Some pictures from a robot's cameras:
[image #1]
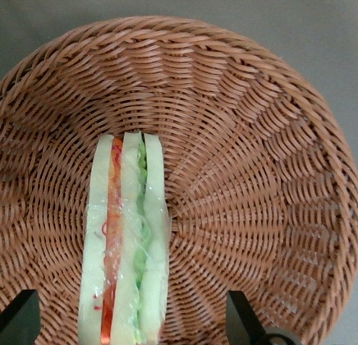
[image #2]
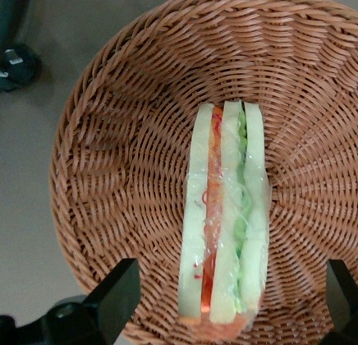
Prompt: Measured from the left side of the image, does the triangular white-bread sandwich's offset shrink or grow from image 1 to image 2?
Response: grow

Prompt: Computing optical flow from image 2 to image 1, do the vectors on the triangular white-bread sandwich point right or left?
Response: left

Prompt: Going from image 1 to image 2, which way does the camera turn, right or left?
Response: left

